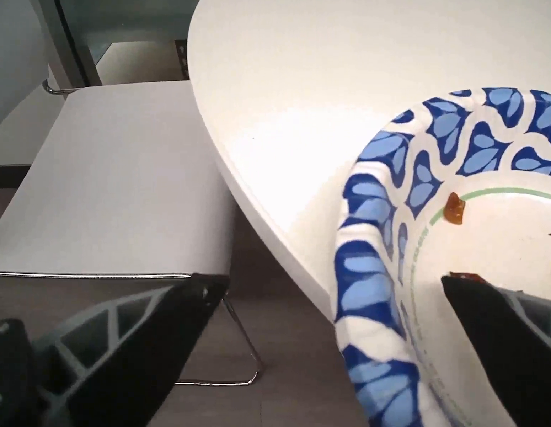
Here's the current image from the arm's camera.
the spot at [508, 119] z-depth: 13.2 cm
distance the spot at [471, 263] to the spot at [508, 119]: 6.6 cm
the spot at [499, 124]/the spot at [478, 411] closer to camera: the spot at [478, 411]
